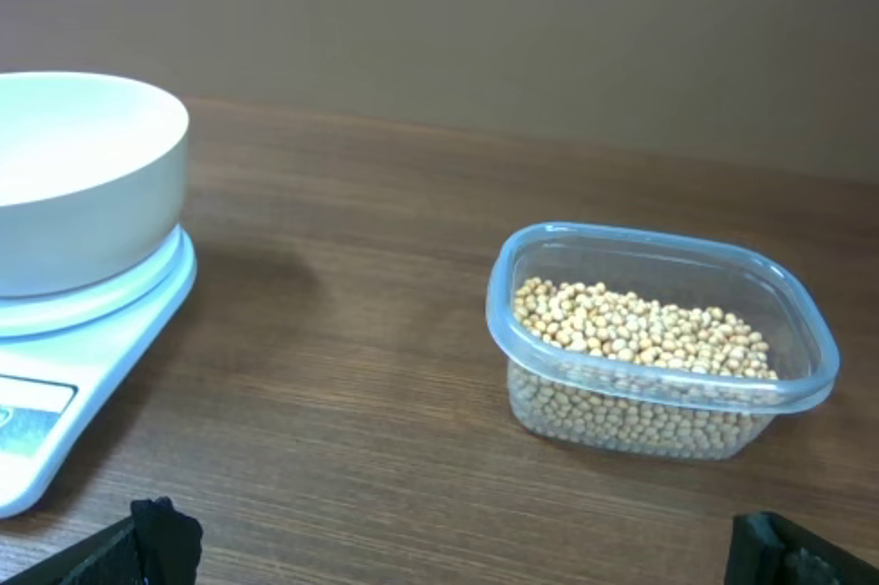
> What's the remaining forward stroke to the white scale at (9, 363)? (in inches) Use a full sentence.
For the fingertips to be even with the white scale at (9, 363), the arm must advance 6.9 inches.
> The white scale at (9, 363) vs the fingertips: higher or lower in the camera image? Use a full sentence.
The white scale at (9, 363) is higher in the camera image.
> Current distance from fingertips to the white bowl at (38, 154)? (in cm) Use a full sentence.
The distance from the fingertips to the white bowl at (38, 154) is 40.2 centimeters.
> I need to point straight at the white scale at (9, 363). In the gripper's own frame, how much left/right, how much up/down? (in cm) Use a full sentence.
The sideways and vertical offset from the gripper's axis to the white scale at (9, 363) is 22.2 centimeters left and 6.4 centimeters down.
